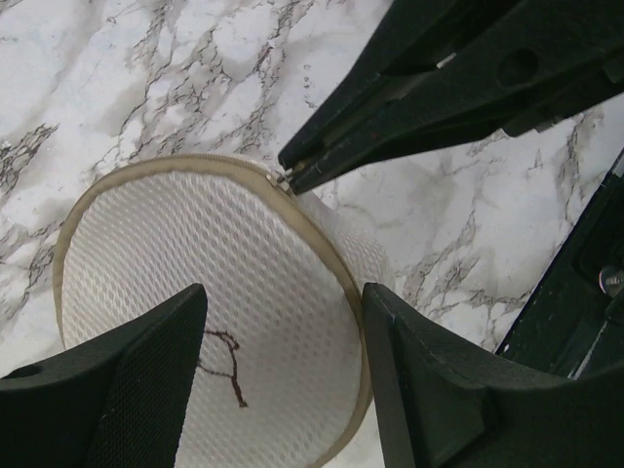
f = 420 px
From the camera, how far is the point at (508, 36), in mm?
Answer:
around 96 millimetres
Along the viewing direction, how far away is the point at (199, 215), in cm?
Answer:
around 15.7 centimetres
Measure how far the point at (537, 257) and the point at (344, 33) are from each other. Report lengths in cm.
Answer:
around 26.2 centimetres
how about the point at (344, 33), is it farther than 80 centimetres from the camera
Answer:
no
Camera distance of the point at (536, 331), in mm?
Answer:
around 350 millimetres
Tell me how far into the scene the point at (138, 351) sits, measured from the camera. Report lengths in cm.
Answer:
around 8.6 centimetres
